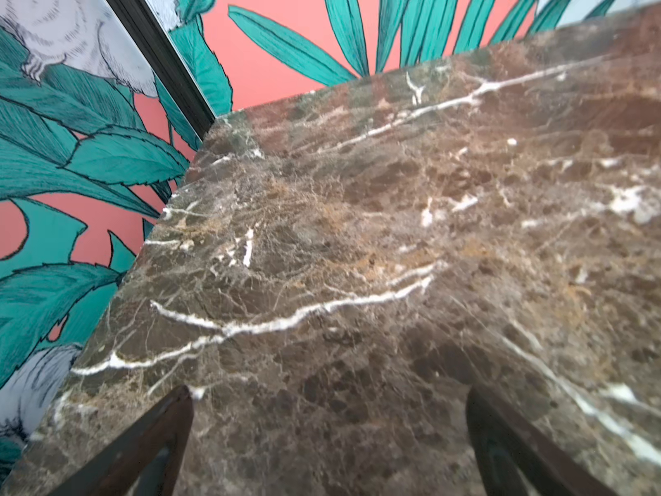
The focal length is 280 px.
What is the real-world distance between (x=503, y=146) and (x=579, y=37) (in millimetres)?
174

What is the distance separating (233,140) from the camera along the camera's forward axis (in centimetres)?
37.0

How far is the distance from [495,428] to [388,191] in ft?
0.59

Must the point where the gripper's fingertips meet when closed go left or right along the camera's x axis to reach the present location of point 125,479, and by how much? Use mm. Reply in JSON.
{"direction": "left", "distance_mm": 46}

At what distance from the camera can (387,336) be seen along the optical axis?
6.64 inches

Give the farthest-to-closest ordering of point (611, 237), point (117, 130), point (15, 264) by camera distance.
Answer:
point (117, 130) > point (15, 264) > point (611, 237)

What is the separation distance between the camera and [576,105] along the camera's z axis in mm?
229

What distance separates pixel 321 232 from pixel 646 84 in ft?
0.92

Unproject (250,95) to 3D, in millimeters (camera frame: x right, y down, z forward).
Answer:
(-127, -226, 431)

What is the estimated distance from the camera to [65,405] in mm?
205

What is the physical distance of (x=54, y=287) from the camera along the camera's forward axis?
26.6 cm

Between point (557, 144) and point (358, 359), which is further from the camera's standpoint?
point (557, 144)

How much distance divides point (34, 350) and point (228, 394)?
0.21 metres

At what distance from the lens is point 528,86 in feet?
0.85

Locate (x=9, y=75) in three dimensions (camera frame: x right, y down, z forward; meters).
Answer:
(-0.290, -0.146, 0.242)

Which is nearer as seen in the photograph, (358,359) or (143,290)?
(358,359)

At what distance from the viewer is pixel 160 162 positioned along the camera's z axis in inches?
15.47

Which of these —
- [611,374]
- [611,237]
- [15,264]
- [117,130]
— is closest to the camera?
[611,374]

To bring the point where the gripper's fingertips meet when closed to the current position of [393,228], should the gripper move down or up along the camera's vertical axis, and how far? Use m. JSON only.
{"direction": "up", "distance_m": 0.062}

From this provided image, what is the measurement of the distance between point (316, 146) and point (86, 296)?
0.29 meters

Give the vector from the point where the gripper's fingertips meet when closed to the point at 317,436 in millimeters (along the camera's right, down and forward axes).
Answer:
(-5, 45, 54)

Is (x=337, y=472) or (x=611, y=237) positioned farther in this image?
(x=611, y=237)

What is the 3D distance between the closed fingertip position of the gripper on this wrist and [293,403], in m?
0.08

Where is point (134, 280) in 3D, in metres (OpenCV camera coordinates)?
(-0.186, 0.028, 0.263)

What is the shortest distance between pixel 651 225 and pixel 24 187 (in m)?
0.47

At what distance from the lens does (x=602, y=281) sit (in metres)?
0.15

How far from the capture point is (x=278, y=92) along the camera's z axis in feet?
1.39
